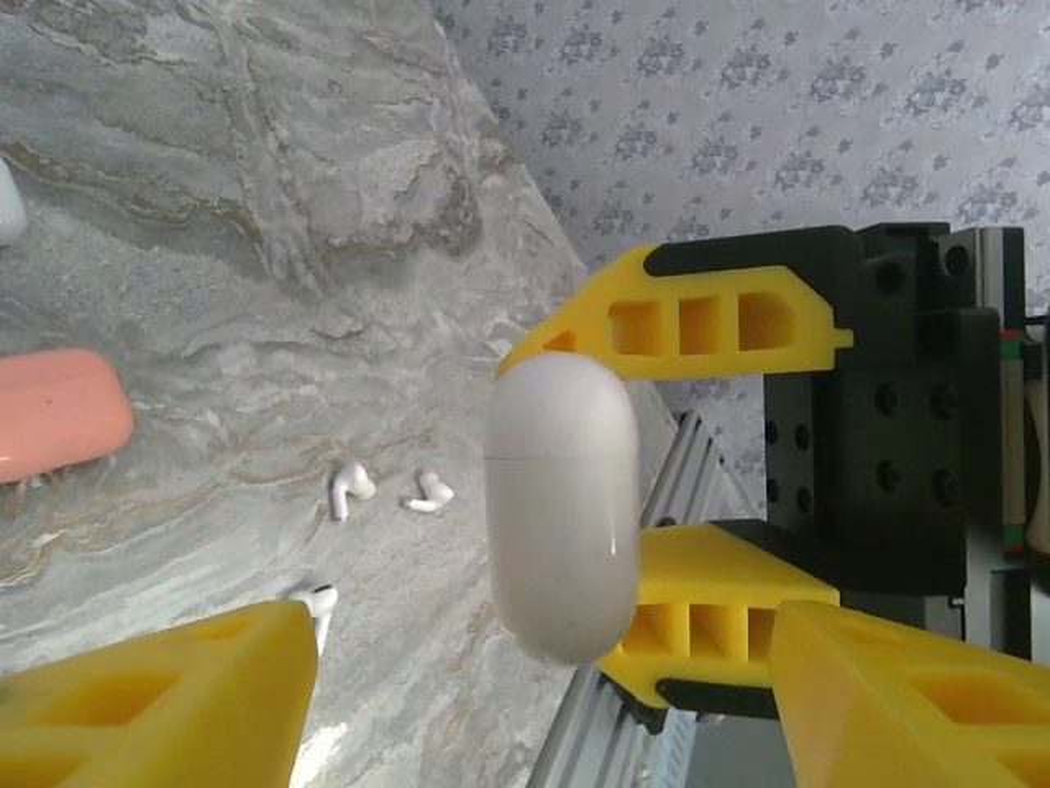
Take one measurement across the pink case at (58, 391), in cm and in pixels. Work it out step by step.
Physical span: about 4.4 cm
Edges: (53, 350), (68, 465)
Apparent span = sqrt((68 - 53)^2 + (465 - 350)^2) = 116 px
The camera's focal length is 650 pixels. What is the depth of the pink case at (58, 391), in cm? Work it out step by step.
Distance = focal length * physical span / apparent span = 650 * 4.4 / 116 = 24.7 cm
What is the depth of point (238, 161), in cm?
37.7
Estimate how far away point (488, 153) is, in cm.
63.4
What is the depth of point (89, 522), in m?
0.248
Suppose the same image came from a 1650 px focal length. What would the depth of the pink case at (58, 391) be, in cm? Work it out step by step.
Distance = focal length * physical span / apparent span = 1650 * 4.4 / 116 = 62.6 cm
